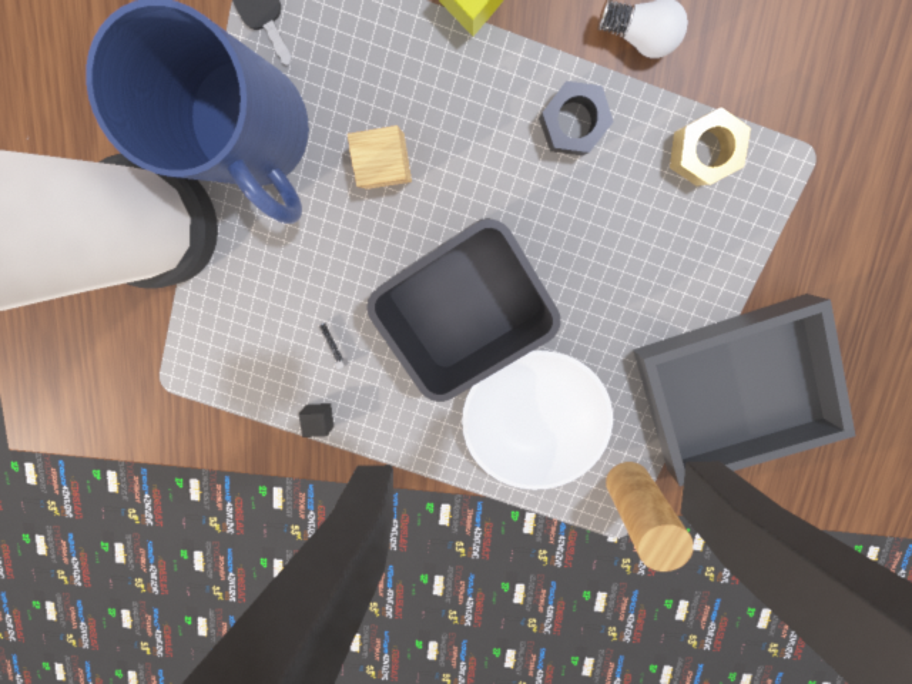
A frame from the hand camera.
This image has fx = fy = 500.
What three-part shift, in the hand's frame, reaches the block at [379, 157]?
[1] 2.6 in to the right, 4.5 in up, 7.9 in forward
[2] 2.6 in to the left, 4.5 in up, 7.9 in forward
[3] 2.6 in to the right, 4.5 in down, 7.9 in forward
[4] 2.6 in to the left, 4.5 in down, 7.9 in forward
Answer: 2
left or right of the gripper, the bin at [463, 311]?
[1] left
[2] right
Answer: 1
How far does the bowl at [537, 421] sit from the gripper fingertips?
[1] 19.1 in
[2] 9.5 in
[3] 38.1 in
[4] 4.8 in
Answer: 2
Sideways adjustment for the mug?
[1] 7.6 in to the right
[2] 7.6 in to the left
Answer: 2
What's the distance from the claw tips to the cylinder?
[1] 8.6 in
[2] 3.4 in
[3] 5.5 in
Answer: 1
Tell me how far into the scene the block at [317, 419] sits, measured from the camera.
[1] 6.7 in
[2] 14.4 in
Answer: 2
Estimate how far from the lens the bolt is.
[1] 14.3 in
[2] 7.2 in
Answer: 1
